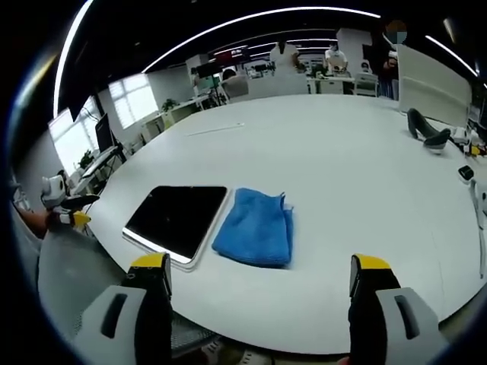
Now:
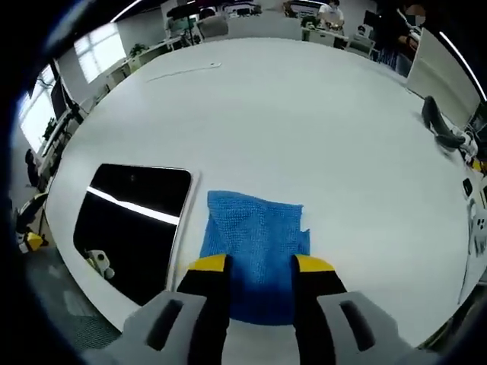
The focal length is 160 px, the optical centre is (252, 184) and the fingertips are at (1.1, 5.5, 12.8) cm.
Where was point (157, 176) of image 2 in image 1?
[202, 190]
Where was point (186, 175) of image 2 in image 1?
[223, 188]
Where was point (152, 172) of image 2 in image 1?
[198, 189]
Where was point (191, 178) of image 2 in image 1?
[226, 190]
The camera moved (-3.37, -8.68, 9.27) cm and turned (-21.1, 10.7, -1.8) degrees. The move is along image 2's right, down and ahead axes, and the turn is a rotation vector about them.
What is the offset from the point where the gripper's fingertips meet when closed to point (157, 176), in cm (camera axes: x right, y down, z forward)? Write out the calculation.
In image 1: (202, 190)
Lens distortion: noticeable, but triangulation still works here
Without the rotation = (202, 190) rotated by (21.1, -10.7, 1.8) degrees = (163, 124)
Parallax in y = 124 − 176 = -52 px
Pixels from centre = 124 − 184 = -60 px
Depth = (focal length × move down − pixels from centre × move ahead) ÷ parallax = (160 × (-8.68) − (-60) × 9.27) ÷ (-52) = (-1388.8 − (-556.2)) ÷ (-52) = -832.6 ÷ (-52) = 16.0 cm
Right of the camera ≈ -11.0 cm
Down from the camera ≈ -0.9 cm
From the fingertips = (right, down, depth) − fingertips = (-11.0, -0.9, 16.0) − (1.1, 5.5, 12.8) = (-12.1, -6.4, 3.2) cm
Would closing now pinch that exact spot? no
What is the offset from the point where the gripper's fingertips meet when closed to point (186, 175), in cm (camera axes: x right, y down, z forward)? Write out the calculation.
In image 1: (223, 188)
Lens distortion: small
Without the rotation = (223, 188) rotated by (21.1, -10.7, 1.8) degrees = (188, 124)
Parallax in y = 124 − 175 = -51 px
Pixels from centre = 124 − 184 = -60 px
Depth = (focal length × move down − pixels from centre × move ahead) ÷ parallax = (160 × (-8.68) − (-60) × 9.27) ÷ (-51) = (-1388.8 − (-556.2)) ÷ (-51) = -832.6 ÷ (-51) = 16.3 cm
Right of the camera ≈ -7.2 cm
Down from the camera ≈ -1.0 cm
From the fingertips = (right, down, depth) − fingertips = (-7.2, -1.0, 16.3) − (1.1, 5.5, 12.8) = (-8.3, -6.5, 3.5) cm
Would closing now pinch that exact spot? no
